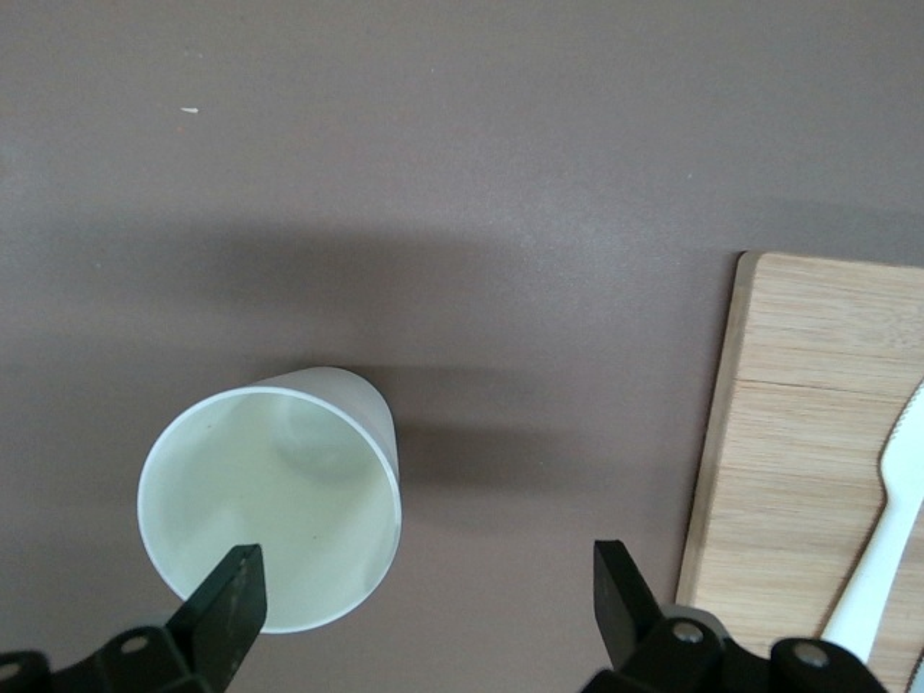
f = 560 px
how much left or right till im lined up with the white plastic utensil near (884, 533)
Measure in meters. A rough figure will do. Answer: Roughly 0.19 meters to the right for the white plastic utensil near (884, 533).
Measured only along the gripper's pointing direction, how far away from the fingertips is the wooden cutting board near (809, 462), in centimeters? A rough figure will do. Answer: About 7 centimeters.
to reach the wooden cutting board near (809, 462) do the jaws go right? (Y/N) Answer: Y
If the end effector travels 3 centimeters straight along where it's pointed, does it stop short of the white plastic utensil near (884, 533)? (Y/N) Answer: Y
